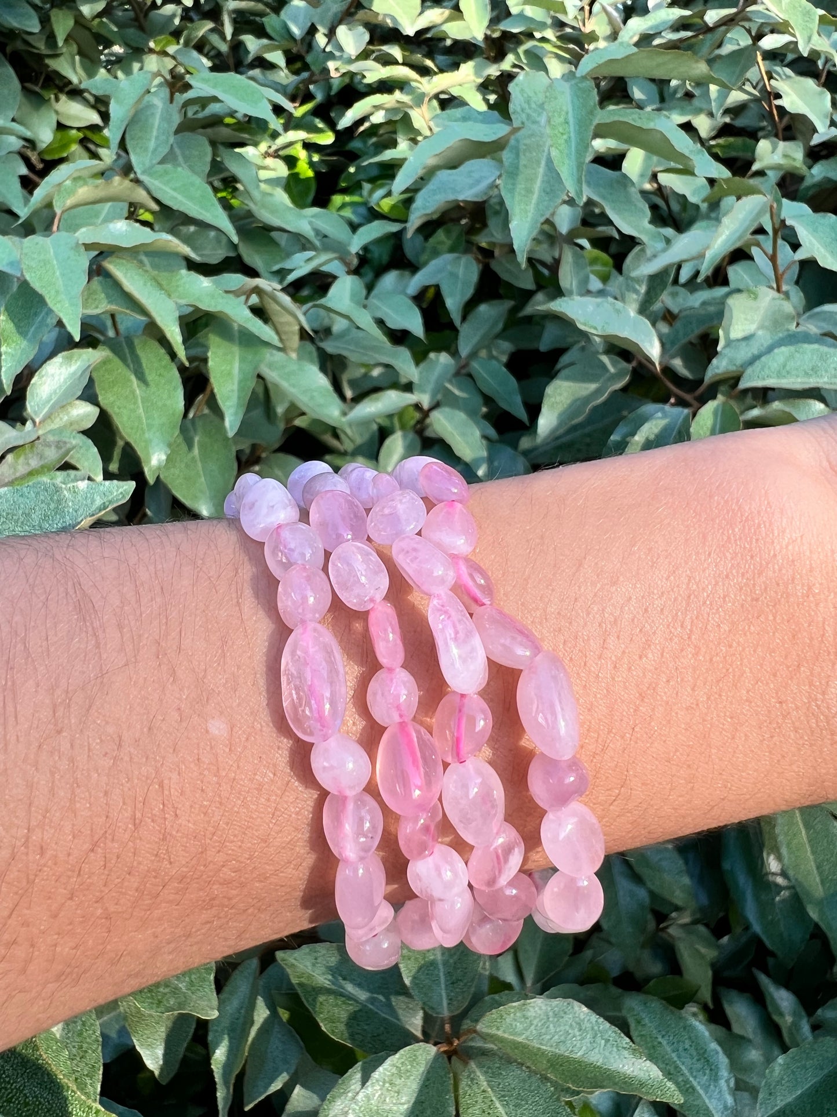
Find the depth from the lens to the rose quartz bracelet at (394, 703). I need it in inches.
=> The depth is 6.9 in.
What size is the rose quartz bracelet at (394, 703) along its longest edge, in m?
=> Roughly 0.072 m at its longest.
